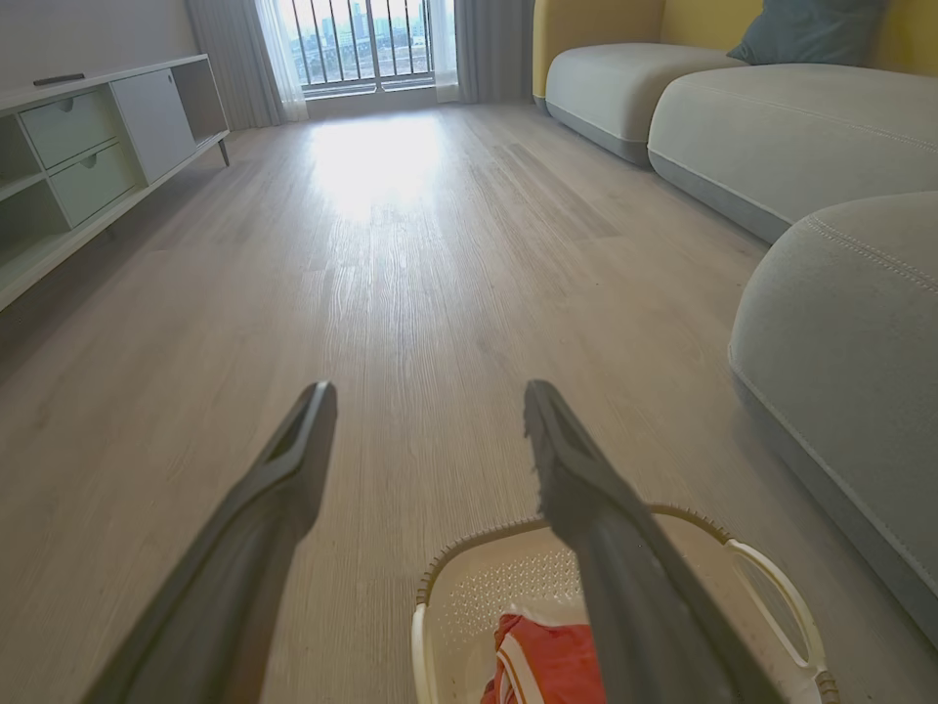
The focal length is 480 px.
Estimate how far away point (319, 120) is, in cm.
315.2
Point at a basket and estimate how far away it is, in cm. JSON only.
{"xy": [467, 605], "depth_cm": 47.0}
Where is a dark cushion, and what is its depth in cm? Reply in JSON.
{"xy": [808, 29], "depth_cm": 140.3}
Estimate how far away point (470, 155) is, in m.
2.158
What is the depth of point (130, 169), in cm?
146.0
